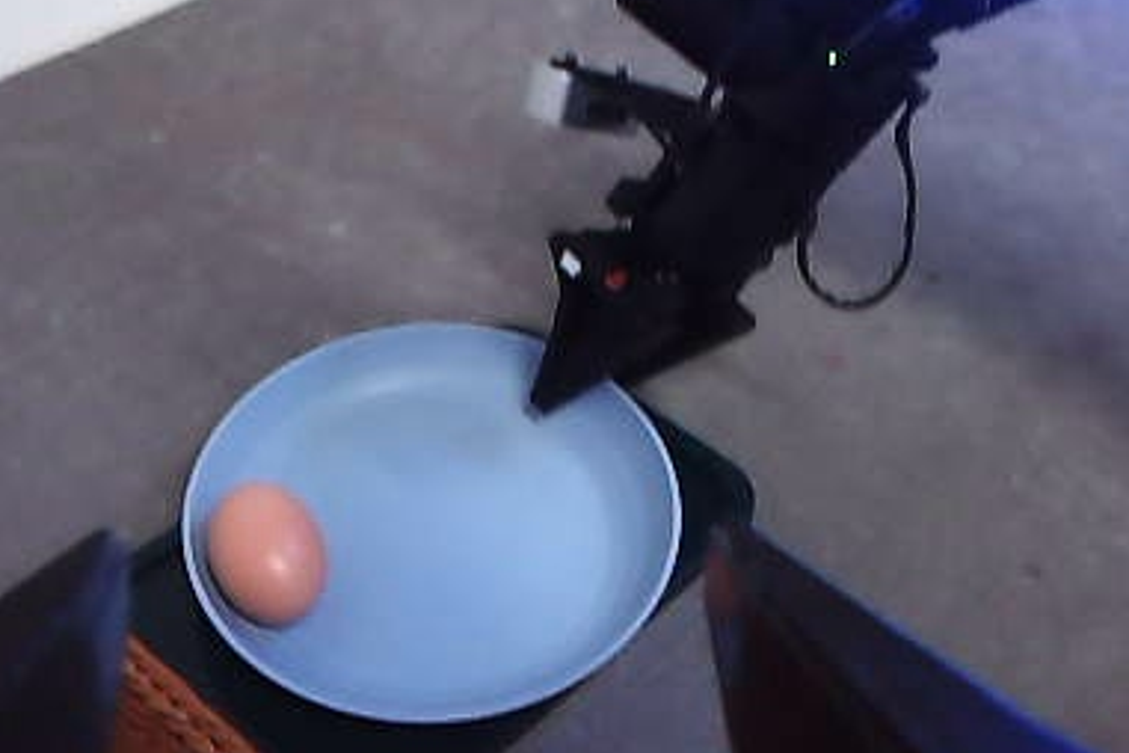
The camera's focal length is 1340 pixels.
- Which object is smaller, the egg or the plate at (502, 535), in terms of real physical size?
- The egg
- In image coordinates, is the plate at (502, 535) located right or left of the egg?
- Right
